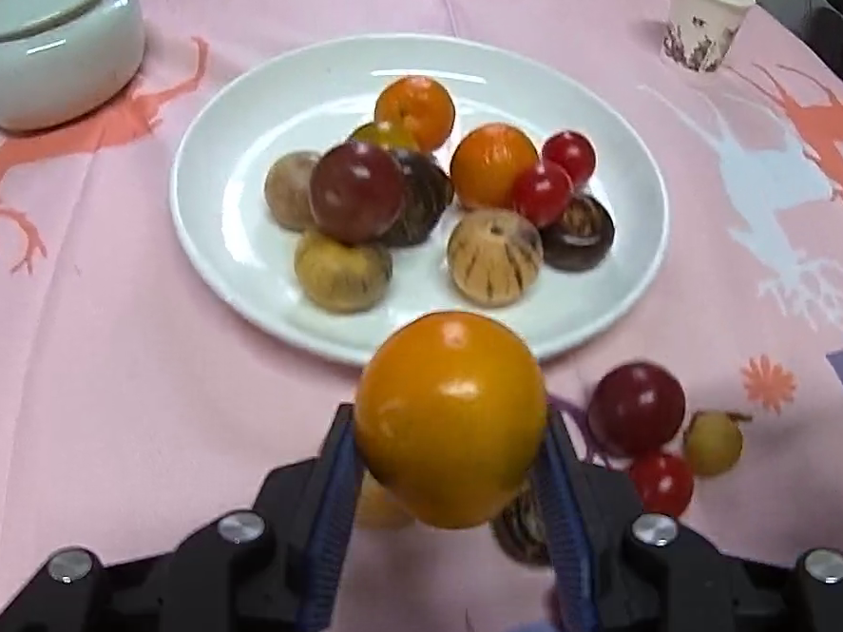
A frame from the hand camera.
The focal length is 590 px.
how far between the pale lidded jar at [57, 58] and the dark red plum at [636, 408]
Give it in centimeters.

Around 37.7cm.

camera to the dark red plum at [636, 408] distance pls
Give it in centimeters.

Around 21.2cm.

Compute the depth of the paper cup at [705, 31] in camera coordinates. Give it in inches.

Around 16.3in.

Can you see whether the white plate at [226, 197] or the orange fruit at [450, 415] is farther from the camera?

The white plate.

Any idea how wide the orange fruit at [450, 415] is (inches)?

Around 1.4in.

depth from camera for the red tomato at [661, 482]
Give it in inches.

Around 7.8in.

